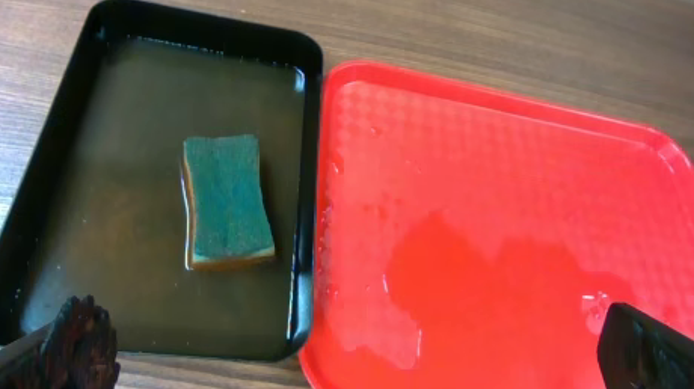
Going by the picture, should the sponge be shifted right or left to make it less off-centre?
[1] right
[2] left
[1]
Is the sponge neither right of the centre nor in the exact middle of the photo?
[1] no
[2] yes
[2]
A puck slides from the tray at <68, 157> horizontally toward the left border of the image. Will it go over the image's central vertical line?
[1] no
[2] yes
[1]
To keep the part of the tray at <68, 157> in the shot while discarding one half, right or left, which half goes?
[1] left
[2] right
[2]
